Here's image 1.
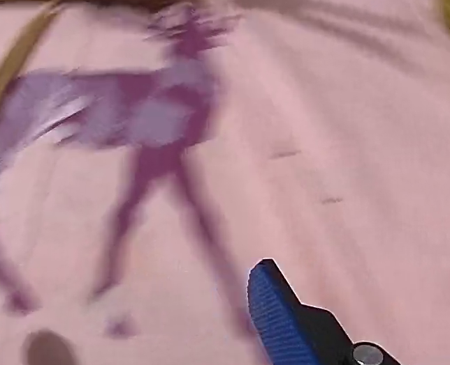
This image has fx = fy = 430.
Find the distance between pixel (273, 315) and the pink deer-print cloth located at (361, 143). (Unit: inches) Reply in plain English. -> About 4.6 in apart.
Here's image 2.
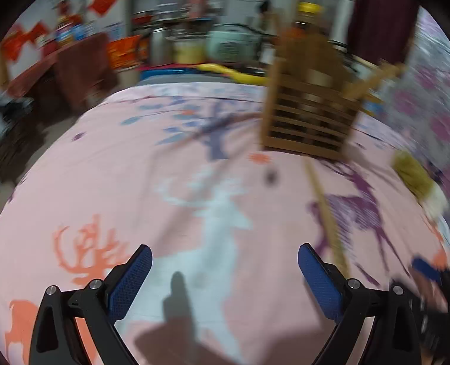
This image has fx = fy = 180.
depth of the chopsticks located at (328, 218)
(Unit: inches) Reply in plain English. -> Roughly 7.4 in.
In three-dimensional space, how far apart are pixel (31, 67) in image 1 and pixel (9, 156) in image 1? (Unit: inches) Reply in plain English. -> It comes to 2.7 in.
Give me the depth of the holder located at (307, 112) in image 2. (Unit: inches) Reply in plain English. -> It's roughly 8.9 in from the lens.
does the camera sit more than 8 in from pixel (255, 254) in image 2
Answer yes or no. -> No.
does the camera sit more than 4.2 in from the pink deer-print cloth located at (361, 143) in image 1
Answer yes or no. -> Yes.
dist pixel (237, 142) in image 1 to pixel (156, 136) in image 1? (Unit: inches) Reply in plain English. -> Around 1.4 in, point to point.
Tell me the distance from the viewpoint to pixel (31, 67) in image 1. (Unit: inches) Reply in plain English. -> That's 8.4 in.
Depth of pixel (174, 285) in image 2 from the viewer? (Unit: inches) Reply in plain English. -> It's 4.9 in away.
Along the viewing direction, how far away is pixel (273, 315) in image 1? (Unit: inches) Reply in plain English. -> About 4.1 in from the camera.
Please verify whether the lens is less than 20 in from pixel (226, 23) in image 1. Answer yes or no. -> Yes.
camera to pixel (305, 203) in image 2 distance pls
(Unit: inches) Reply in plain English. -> Around 7.9 in.
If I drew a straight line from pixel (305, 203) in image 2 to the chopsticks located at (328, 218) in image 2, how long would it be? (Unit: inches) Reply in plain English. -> 1.3 in
